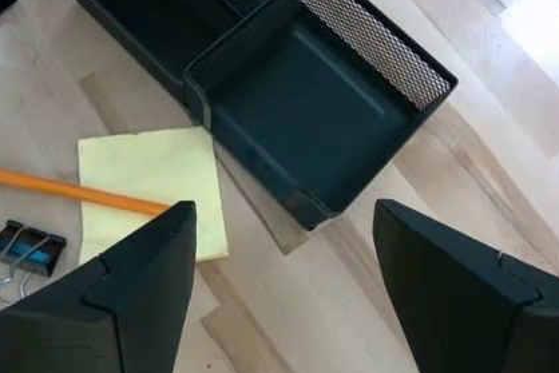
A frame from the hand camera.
**In which vertical direction, as seen in the image, should the gripper move to get closer to the small black binder clip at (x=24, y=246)?**
Down.

**Would moving the gripper left take it toward the small black binder clip?**
Yes.

